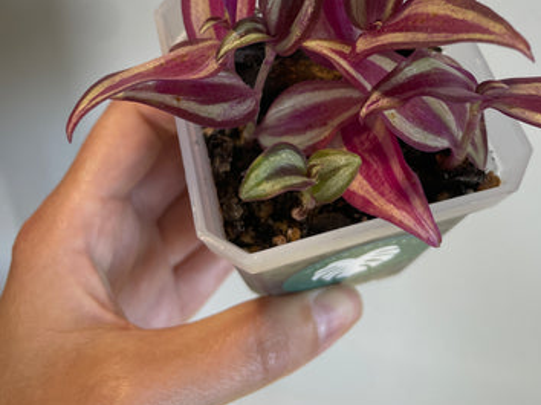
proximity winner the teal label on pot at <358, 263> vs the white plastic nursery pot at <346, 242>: the white plastic nursery pot
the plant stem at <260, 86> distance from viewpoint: 0.289 m
